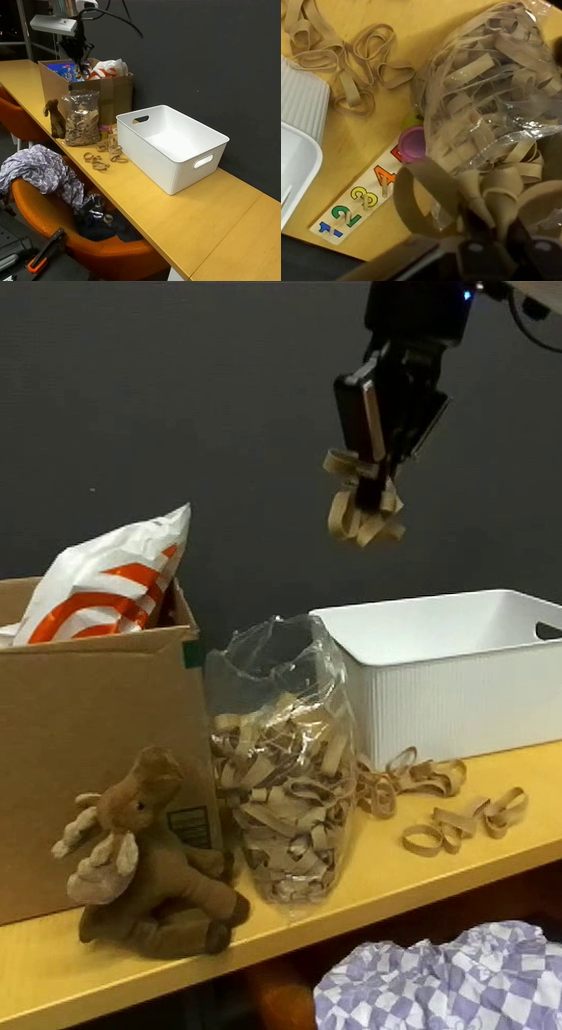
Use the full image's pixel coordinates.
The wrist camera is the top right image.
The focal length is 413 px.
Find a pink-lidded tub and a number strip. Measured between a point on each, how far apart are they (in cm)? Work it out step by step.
Pink-lidded tub: at (413, 143), depth: about 49.7 cm
Number strip: at (362, 196), depth: about 59.0 cm
Difference in the image plane: about 9.8 cm
Depth difference = 59.0 - 49.7 = 9.3 cm
Straight-line distance = sqrt(difference in the image plane^2 + depth difference^2) = sqrt(9.8^2 + 9.3^2) = 13.5 cm
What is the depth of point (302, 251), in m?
0.636
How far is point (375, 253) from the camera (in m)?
0.661
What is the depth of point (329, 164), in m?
0.565
